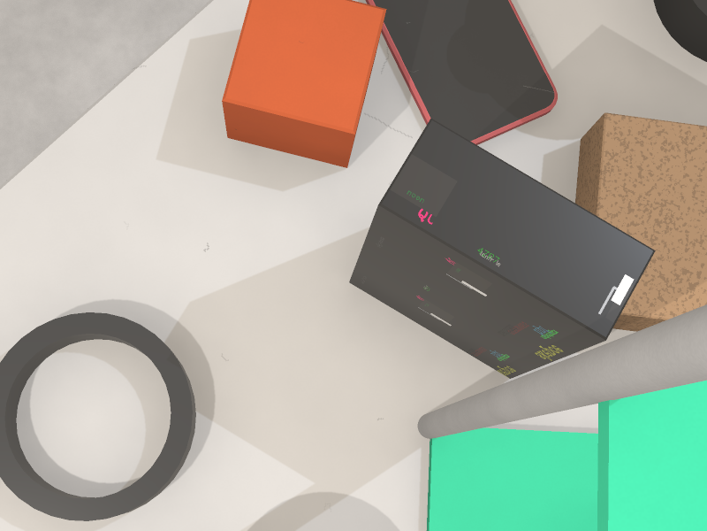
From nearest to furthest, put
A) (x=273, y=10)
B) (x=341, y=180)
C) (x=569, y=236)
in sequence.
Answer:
(x=569, y=236), (x=273, y=10), (x=341, y=180)

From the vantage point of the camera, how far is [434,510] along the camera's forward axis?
556 millimetres

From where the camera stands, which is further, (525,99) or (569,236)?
(525,99)

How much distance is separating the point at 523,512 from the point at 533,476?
0.018m

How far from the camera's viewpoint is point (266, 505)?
0.560 metres

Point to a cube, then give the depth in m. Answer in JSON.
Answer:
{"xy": [302, 76], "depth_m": 0.533}

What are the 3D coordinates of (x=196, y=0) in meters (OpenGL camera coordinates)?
(-0.199, 0.335, -1.471)

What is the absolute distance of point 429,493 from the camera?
562mm

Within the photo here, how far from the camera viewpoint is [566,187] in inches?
23.53

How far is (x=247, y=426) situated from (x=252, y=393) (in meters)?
0.016

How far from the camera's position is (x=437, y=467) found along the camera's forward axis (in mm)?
560

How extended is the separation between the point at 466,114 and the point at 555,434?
0.166m

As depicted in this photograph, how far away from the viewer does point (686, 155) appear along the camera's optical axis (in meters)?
0.555

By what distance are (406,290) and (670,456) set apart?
26.7 centimetres

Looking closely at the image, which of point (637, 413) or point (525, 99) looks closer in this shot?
point (637, 413)

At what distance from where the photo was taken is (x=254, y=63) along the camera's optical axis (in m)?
0.533

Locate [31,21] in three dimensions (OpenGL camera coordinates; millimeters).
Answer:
(-403, 304, -1452)

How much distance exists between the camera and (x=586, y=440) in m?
0.567
